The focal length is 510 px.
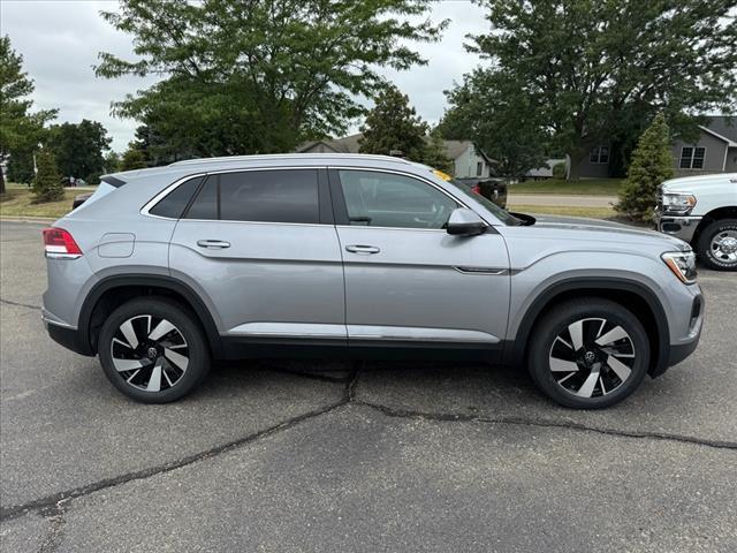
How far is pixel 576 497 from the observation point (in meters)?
2.57

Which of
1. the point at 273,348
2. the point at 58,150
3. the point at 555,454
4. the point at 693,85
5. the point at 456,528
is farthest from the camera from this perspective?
the point at 58,150

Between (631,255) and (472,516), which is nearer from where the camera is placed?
(472,516)

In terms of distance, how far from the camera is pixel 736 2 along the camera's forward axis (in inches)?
1133

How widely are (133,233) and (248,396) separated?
1397 mm

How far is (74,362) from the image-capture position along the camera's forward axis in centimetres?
445

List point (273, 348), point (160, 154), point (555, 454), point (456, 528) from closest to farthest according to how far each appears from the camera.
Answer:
point (456, 528) < point (555, 454) < point (273, 348) < point (160, 154)

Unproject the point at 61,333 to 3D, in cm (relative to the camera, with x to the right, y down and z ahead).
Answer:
(-215, 40, 358)

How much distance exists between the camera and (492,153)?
5634 cm

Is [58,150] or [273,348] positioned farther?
[58,150]

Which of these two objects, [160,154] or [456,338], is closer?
[456,338]

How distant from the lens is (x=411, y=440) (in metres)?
3.10

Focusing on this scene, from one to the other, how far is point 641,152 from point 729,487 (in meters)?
11.7

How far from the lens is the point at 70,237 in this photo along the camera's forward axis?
3.51 m

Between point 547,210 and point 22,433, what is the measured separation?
1579cm

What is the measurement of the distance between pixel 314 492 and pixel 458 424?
1094 millimetres

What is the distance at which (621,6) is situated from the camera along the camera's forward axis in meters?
29.0

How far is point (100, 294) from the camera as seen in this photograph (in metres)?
3.48

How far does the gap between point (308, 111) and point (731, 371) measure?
15575 millimetres

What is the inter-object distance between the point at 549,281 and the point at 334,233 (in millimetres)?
1404

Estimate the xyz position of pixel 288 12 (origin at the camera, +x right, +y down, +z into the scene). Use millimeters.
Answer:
(-2248, -7422, 14336)

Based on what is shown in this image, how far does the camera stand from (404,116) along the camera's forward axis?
28.8 metres

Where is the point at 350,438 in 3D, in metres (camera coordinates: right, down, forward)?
(-0.11, 0.99, 3.13)
